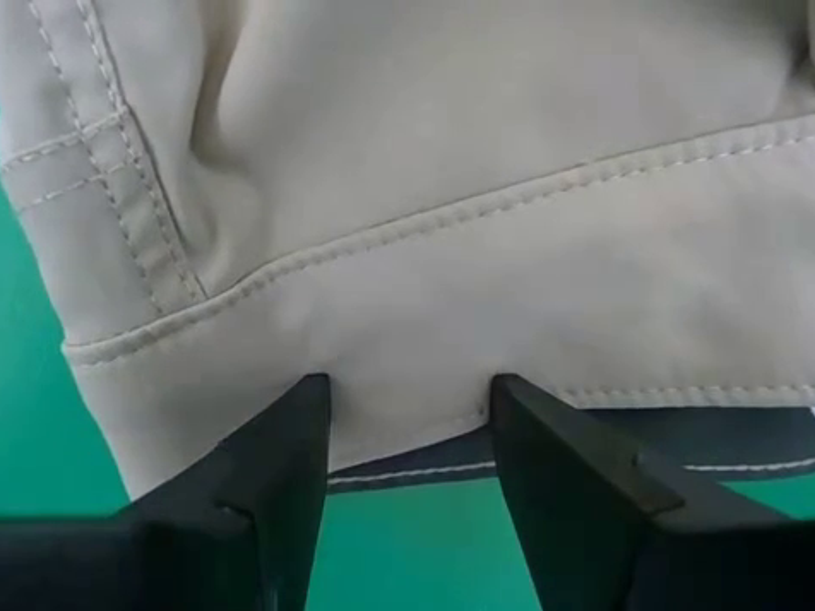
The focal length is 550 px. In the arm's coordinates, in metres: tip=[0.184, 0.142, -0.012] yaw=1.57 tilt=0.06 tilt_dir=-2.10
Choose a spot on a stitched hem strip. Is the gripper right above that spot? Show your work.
Stitched hem strip: at (408, 385)
Where the gripper would land: (416, 401)
Offset right in the image: about -0.001 m
Offset up in the image: about 0.003 m
Image right, in the arm's axes = (cos(yaw), sin(yaw)) = (cos(1.57), sin(1.57)) = (0.001, 1.000)
Image up, in the arm's axes = (-sin(yaw), cos(yaw)) = (-1.000, 0.001)
Move = offset right * image right + offset up * image up = -0.001 * (0.001, 1.000) + 0.003 * (-1.000, 0.001) = (-0.003, -0.001) m
Goal = tip + move = (0.184, 0.142) + (-0.003, -0.001) = (0.181, 0.141) m
Length of the move = sqrt((-0.003)^2 + (-0.001)^2) = 0.003 m
Lined up (within 0.02 m)? 0.003 < 0.02, so yes
